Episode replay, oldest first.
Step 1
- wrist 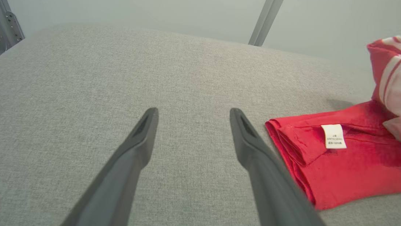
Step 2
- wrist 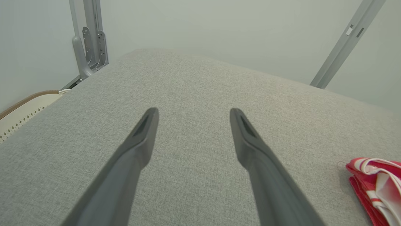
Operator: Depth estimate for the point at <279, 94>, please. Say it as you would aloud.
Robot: Three hundred seventy-four millimetres
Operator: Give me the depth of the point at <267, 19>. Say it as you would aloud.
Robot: Six hundred forty-nine millimetres
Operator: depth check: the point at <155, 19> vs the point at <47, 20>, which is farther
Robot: The point at <155, 19>
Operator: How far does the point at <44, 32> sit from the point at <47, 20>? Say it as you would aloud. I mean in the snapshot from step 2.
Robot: Forty-two millimetres
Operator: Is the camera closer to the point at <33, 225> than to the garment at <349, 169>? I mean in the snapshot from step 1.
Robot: Yep
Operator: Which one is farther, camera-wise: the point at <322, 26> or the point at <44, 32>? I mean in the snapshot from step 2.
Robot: The point at <322, 26>
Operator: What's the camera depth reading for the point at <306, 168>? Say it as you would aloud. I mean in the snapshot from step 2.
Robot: Two hundred forty-one millimetres
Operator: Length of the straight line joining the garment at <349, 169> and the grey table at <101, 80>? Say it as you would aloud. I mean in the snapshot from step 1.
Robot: Three hundred forty-six millimetres
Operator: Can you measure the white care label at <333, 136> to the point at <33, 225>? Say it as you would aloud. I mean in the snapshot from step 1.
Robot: Three hundred twenty-three millimetres
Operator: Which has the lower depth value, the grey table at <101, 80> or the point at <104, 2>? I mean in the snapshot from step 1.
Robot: The grey table at <101, 80>
